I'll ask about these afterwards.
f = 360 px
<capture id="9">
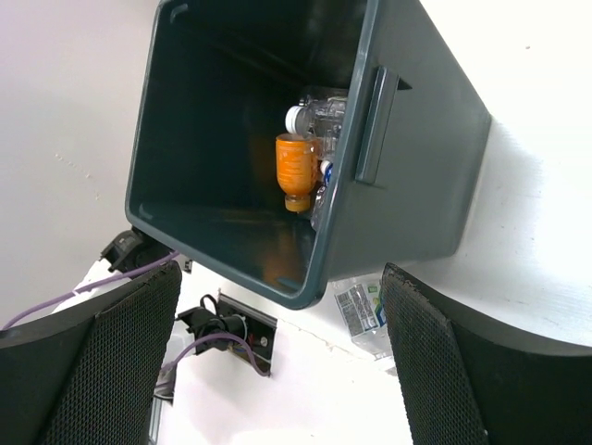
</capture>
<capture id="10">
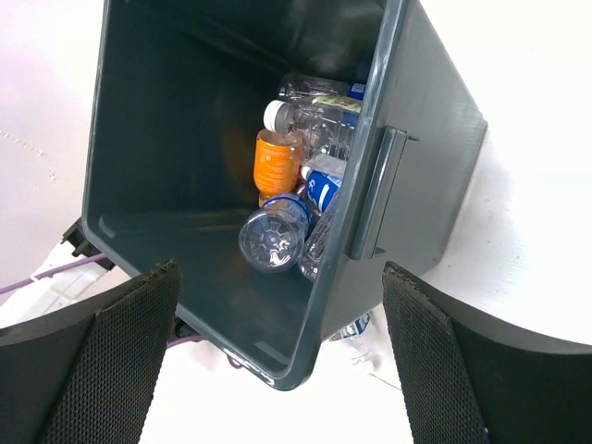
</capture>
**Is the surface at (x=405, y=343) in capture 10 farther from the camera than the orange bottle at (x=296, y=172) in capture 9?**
no

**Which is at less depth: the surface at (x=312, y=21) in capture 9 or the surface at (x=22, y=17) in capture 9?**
surface at (x=312, y=21) in capture 9

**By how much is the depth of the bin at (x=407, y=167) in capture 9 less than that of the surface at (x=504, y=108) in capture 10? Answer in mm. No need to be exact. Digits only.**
135

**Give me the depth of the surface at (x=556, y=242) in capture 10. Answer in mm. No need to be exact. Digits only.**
412

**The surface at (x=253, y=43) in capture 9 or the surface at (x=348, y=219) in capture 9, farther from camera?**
surface at (x=253, y=43) in capture 9

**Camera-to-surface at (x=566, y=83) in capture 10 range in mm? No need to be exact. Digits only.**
400

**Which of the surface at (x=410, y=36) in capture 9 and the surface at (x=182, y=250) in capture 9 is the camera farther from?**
surface at (x=182, y=250) in capture 9

